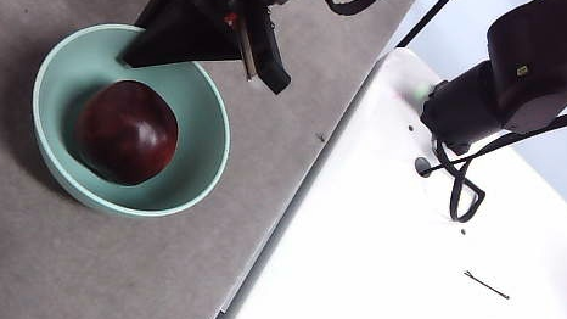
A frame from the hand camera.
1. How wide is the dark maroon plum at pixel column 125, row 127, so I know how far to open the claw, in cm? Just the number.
5.9
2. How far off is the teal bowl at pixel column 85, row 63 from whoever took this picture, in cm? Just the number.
34.4
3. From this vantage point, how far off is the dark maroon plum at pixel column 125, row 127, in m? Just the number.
0.314
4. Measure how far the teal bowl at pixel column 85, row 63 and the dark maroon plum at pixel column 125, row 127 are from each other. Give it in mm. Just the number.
61
